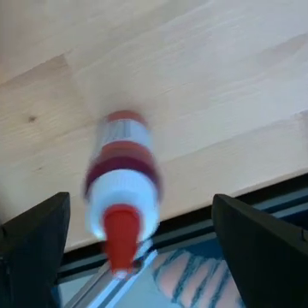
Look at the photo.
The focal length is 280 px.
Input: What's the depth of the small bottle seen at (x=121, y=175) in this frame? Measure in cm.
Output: 10 cm.
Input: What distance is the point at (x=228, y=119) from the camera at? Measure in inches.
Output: 8 in.
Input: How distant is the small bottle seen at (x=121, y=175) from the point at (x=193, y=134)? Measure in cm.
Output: 10 cm.
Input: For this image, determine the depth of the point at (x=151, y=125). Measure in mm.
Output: 188 mm.
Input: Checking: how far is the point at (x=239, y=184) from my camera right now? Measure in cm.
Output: 22 cm.
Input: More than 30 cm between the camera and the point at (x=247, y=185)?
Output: No.
